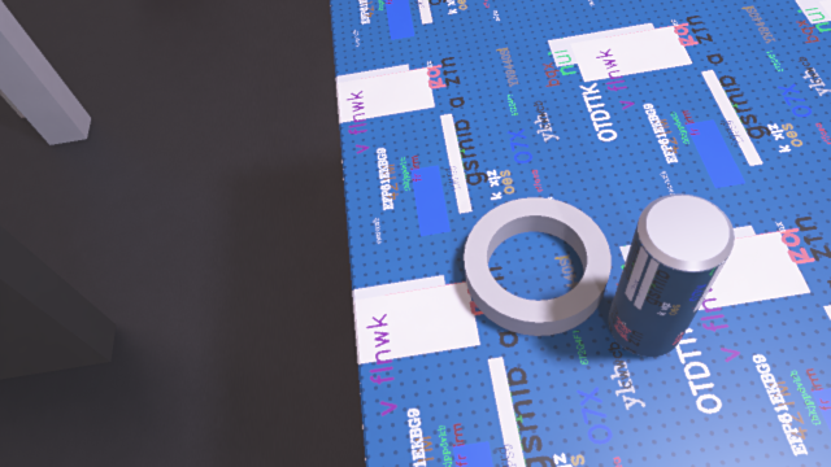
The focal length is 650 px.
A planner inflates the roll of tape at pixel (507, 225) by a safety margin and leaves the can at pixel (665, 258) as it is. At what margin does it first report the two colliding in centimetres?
0.9 centimeters
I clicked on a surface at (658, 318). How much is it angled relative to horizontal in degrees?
90°
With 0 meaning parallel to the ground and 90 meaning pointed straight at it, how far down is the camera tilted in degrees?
57°
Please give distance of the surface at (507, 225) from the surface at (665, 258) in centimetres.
17.1 centimeters
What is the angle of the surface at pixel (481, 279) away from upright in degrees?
90°
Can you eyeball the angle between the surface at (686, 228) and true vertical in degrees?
90°
